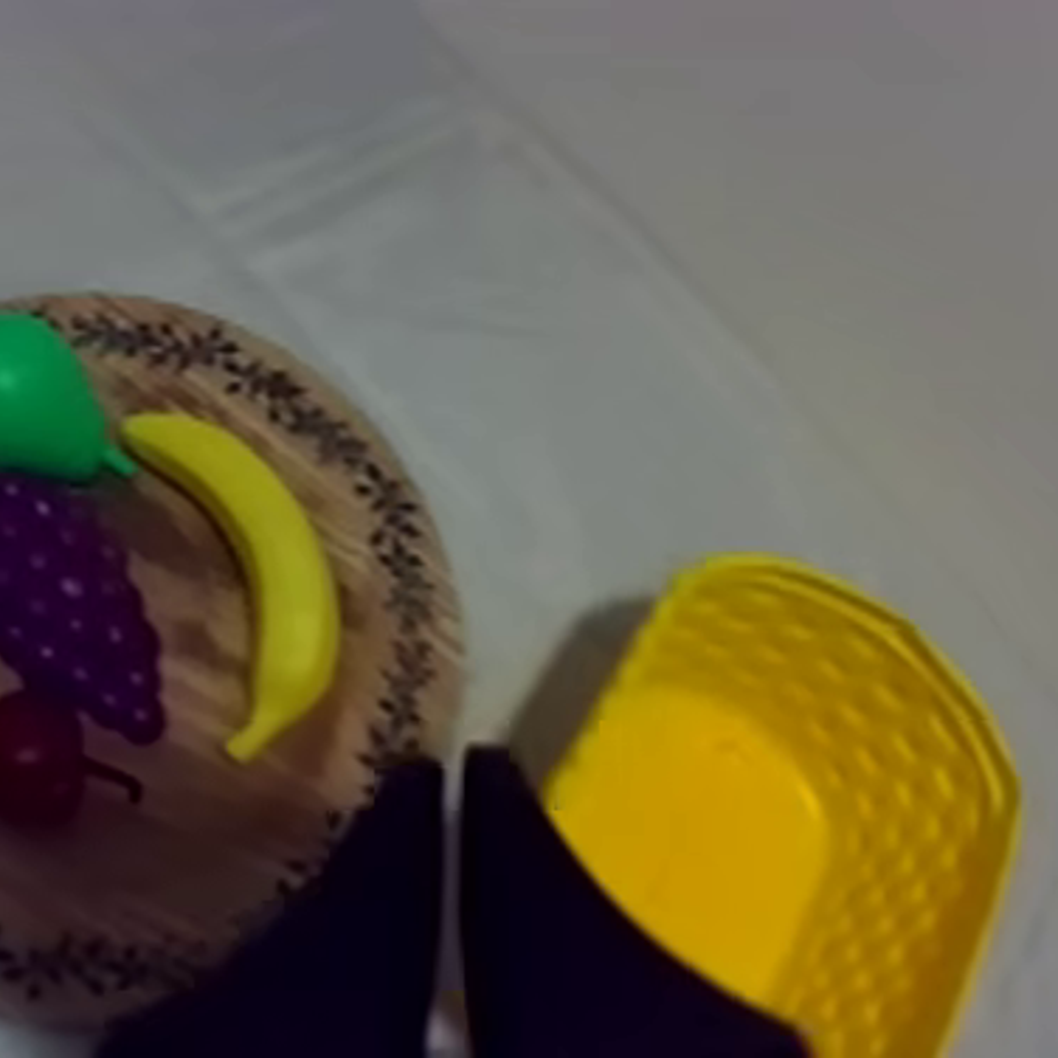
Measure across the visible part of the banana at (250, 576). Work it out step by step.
Real span ~ 12.5 cm
Endpoints: (198, 420), (297, 716)
Span in pixels = sqrt((297 - 198)**2 + (716 - 420)**2) = 312 px
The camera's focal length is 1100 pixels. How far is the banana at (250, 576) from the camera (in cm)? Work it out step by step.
Depth = focal length * real span / span in pixels = 1100 * 12.5 / 312 = 44.1 cm
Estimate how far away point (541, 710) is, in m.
0.456
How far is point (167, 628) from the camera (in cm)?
41.9
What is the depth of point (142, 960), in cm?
35.3
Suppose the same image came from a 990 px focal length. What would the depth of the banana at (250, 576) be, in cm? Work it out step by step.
Depth = focal length * real span / span in pixels = 990 * 12.5 / 312 = 39.7 cm
